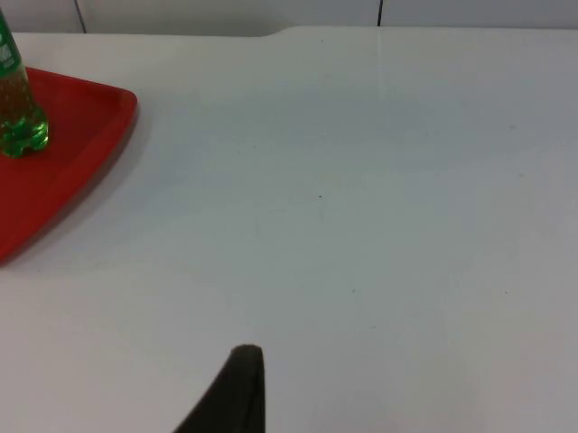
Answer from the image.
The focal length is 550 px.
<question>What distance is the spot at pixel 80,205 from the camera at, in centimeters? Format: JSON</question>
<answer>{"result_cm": 52.6}</answer>
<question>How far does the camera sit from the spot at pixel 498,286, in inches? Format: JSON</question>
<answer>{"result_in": 18.0}</answer>
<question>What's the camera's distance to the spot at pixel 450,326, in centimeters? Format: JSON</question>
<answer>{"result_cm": 43.4}</answer>
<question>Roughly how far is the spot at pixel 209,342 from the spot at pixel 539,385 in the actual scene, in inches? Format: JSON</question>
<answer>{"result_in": 9.7}</answer>
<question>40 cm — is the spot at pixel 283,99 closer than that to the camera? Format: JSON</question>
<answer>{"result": false}</answer>
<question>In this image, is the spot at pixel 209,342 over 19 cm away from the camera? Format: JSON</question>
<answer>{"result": true}</answer>
